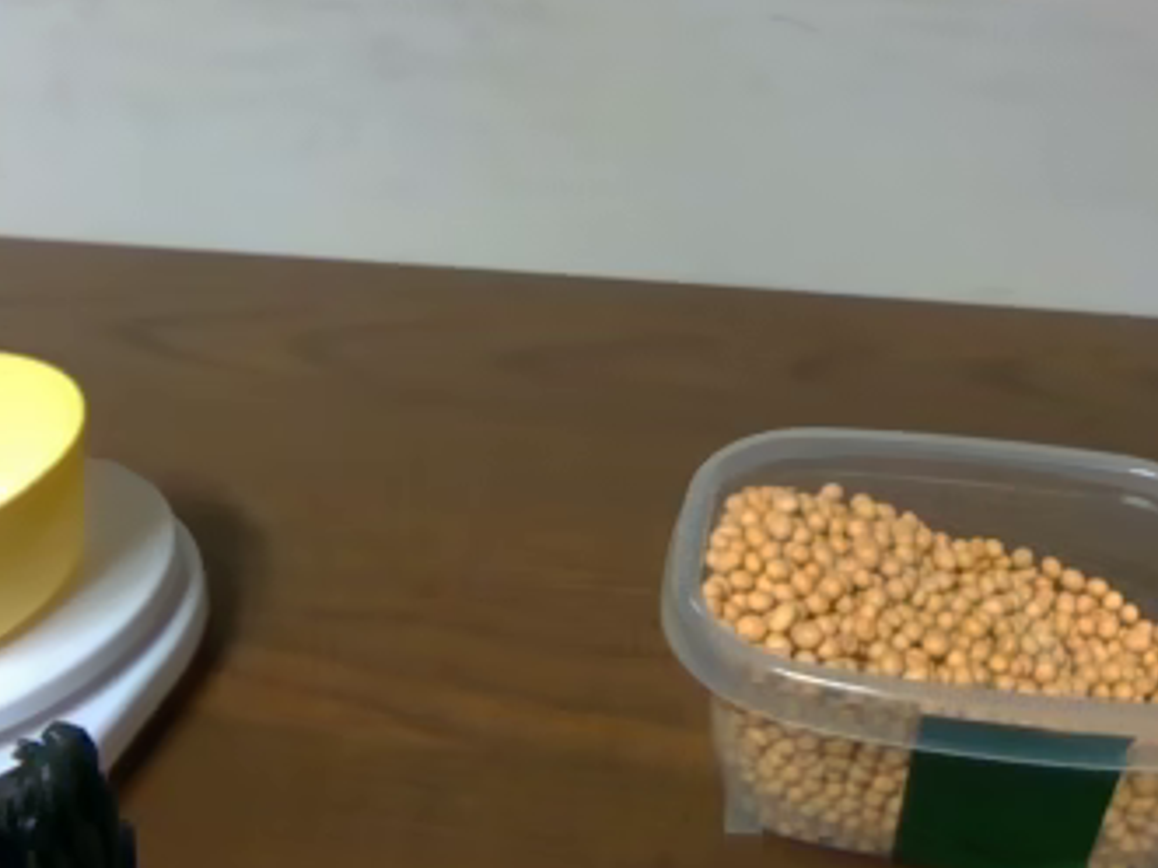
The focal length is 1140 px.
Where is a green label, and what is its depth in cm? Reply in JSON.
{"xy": [1002, 817], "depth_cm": 26.5}
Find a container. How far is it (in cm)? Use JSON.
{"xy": [1072, 782], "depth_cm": 25.3}
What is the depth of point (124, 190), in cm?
63.1
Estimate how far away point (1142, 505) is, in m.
0.321
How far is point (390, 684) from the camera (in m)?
0.347
